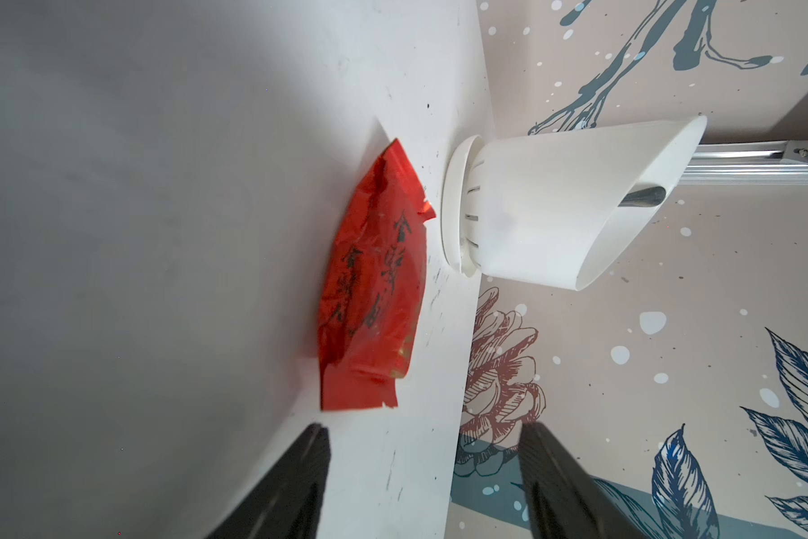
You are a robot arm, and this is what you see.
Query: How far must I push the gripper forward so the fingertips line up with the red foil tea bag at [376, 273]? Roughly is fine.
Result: 4 cm
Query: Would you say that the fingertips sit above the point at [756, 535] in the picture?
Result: yep
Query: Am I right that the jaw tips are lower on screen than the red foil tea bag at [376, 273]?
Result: yep
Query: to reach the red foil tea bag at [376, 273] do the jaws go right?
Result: nope
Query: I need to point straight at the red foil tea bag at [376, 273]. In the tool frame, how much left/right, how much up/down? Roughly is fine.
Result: left 2 cm, up 3 cm
